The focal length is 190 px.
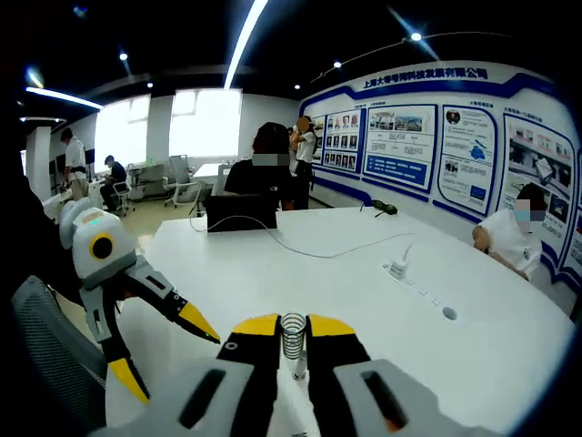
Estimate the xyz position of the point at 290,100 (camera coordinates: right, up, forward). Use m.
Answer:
(-0.087, 3.195, 4.170)

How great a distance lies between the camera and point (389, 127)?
81.73 inches

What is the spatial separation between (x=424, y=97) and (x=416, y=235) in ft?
6.614

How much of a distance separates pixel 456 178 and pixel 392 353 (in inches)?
79.99

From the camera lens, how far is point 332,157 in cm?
334.8

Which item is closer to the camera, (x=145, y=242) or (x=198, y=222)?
(x=198, y=222)

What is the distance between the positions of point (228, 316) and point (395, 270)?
361 millimetres

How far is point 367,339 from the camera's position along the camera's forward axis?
0.787ft

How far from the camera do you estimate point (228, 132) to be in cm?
389.6

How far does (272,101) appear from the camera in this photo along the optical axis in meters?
4.008

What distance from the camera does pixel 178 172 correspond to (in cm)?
188.8

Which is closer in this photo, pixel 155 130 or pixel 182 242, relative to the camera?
pixel 182 242

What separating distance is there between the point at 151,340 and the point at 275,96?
5.094m

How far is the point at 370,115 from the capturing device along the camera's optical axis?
2.323 m

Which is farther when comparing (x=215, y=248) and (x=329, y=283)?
(x=215, y=248)

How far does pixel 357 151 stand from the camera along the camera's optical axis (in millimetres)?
2714

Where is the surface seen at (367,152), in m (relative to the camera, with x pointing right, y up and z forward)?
(1.090, 1.073, 2.537)
